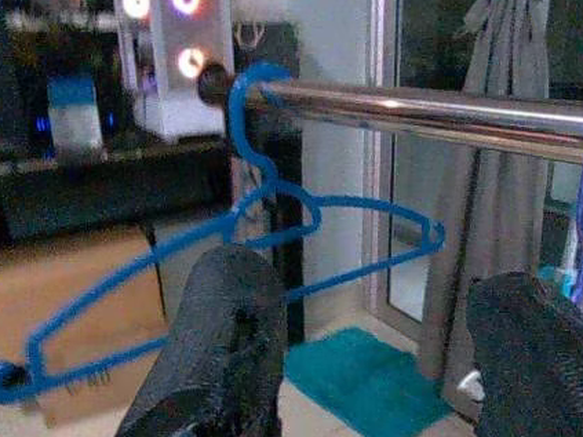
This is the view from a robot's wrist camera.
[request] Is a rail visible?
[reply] Yes
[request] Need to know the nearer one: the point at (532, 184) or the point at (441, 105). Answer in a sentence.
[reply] The point at (441, 105) is nearer the lens.
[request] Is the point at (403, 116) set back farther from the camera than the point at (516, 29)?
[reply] No
